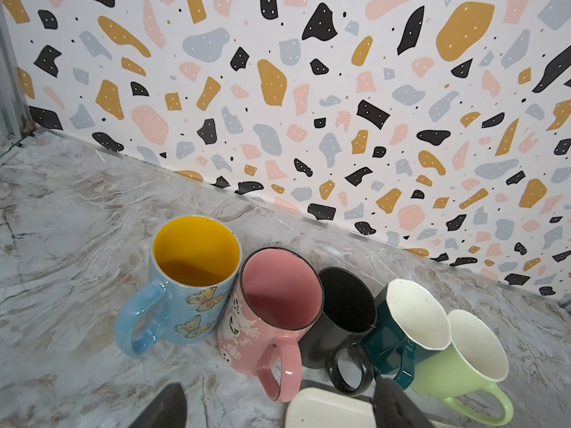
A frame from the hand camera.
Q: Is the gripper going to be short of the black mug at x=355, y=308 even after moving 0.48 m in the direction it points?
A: no
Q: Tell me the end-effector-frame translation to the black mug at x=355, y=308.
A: right by 97 mm, down by 148 mm, forward by 219 mm
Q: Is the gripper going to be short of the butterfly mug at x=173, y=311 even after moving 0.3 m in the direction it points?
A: no
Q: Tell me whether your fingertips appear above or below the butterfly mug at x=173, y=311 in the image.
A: below
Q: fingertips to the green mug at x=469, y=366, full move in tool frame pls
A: right by 212 mm, down by 176 mm, forward by 160 mm
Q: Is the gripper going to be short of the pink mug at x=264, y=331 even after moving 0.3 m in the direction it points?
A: no
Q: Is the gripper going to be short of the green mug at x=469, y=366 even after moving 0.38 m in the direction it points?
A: no
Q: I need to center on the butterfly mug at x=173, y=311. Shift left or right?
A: left
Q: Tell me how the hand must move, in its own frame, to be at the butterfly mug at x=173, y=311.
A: left by 99 mm, down by 94 mm, forward by 152 mm
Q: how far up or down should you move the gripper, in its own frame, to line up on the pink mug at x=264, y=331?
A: down by 97 mm
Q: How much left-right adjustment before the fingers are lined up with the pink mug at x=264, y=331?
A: left by 12 mm
